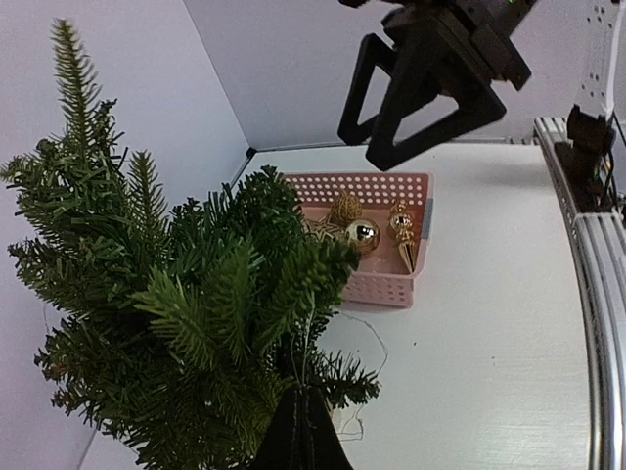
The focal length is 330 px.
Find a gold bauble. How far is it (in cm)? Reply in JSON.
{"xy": [362, 232], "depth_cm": 50.5}
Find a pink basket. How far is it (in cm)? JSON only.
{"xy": [381, 281], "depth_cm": 40.5}
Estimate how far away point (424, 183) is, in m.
0.508
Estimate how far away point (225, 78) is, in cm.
76.1
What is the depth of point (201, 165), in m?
0.735
